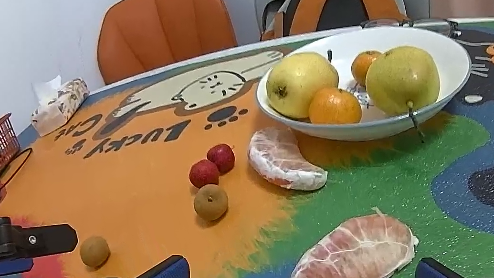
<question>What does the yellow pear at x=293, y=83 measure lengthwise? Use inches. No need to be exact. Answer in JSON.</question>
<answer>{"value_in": 3}</answer>
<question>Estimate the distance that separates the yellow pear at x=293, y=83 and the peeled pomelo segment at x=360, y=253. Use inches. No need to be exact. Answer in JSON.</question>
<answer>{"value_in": 6}</answer>
